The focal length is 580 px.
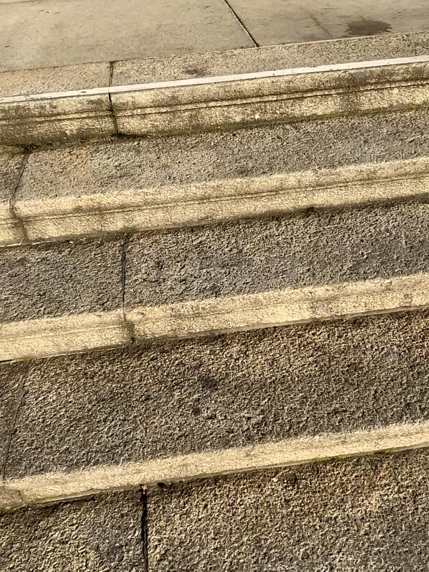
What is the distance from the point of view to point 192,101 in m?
1.66

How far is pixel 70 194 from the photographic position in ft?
4.82

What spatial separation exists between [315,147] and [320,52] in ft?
1.41

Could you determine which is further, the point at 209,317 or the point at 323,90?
the point at 323,90

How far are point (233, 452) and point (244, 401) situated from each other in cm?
12

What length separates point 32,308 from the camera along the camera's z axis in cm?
131

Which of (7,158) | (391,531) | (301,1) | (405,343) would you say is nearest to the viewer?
(391,531)

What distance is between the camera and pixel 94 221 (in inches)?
59.4

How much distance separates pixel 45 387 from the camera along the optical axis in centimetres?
130

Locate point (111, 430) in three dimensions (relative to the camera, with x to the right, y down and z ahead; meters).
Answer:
(-0.21, 0.30, 1.18)

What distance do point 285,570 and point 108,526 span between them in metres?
0.36

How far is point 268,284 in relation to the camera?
4.32 ft

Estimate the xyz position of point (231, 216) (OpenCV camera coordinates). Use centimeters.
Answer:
(4, -19, 153)

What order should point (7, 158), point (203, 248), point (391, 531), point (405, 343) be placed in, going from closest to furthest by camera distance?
point (391, 531) → point (405, 343) → point (203, 248) → point (7, 158)

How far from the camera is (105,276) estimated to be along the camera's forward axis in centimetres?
140

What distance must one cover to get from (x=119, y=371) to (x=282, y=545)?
1.71 ft

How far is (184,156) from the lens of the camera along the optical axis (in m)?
1.59

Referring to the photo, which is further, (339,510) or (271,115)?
(271,115)

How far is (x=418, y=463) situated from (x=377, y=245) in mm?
524

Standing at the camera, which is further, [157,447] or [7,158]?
[7,158]

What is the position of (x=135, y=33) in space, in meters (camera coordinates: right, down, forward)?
(-0.30, -0.96, 2.22)

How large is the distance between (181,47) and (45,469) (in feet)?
4.91

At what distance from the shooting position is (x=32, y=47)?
84.3 inches
